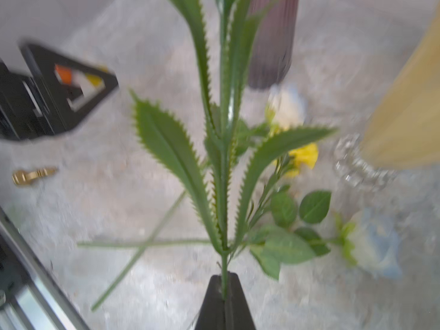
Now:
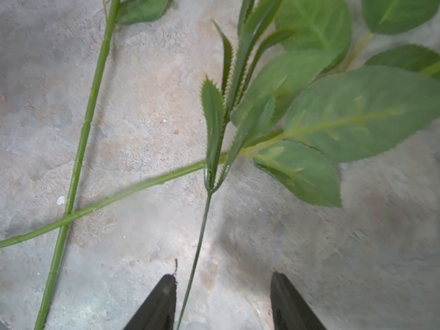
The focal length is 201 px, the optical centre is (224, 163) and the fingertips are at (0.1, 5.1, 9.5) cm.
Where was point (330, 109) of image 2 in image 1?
[281, 242]
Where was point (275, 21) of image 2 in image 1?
[270, 202]
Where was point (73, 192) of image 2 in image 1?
[155, 231]
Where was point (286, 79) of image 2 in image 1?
[270, 227]
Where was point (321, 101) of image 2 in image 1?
[279, 239]
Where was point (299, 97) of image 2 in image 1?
[273, 234]
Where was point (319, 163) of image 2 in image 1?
[273, 260]
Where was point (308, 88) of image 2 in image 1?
[276, 232]
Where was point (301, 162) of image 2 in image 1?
[267, 257]
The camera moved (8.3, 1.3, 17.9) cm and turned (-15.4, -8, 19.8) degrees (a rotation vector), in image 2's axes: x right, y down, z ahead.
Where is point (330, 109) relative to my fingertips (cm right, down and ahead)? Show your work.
Match in image 1: (281, 242)
Lens distortion: small, but non-square pixels can throw off triangulation
Depth ≈ 9.2 cm
Right of the camera ≈ 4.9 cm
Down from the camera ≈ -2.3 cm
From the fingertips = (right, down, depth) - fingertips = (4.9, -2.3, 9.2) - (0.1, 5.1, 9.5) = (4.8, -7.4, -0.3) cm
Would closing now pinch that exact spot? no
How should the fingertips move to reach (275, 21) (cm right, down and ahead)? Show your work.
Match in image 1: (270, 202)
Lens distortion: small, but non-square pixels can throw off triangulation
Depth ≈ 10.2 cm
Right of the camera ≈ 2.6 cm
Down from the camera ≈ -6.8 cm
From the fingertips = (right, down, depth) - fingertips = (2.6, -6.8, 10.2) - (0.1, 5.1, 9.5) = (2.5, -11.9, 0.7) cm
Would closing now pinch that exact spot? no
